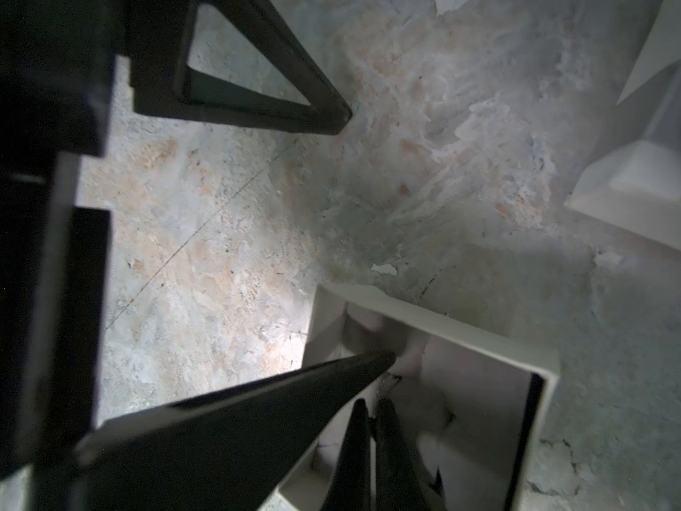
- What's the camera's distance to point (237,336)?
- It's roughly 14.9 cm from the lens.
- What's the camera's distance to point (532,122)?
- It's roughly 10.6 cm from the lens.
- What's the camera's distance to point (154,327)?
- It's roughly 16.8 cm from the lens.
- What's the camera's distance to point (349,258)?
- It's roughly 13.1 cm from the lens.
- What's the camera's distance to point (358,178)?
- It's roughly 13.0 cm from the lens.
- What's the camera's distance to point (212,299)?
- It's roughly 15.5 cm from the lens.
